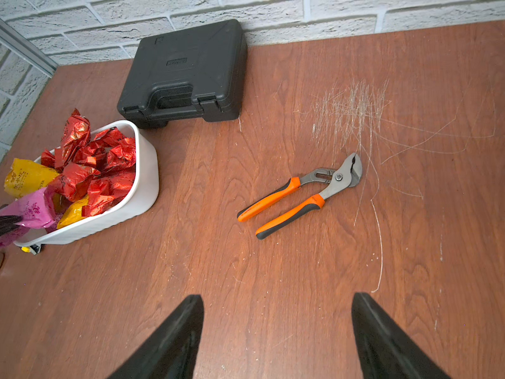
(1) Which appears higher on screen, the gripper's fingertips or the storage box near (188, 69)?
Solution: the storage box near (188, 69)
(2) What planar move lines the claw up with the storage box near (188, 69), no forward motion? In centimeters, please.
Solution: left 16.8; up 9.4
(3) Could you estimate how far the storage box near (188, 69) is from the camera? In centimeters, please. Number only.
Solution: 38.7
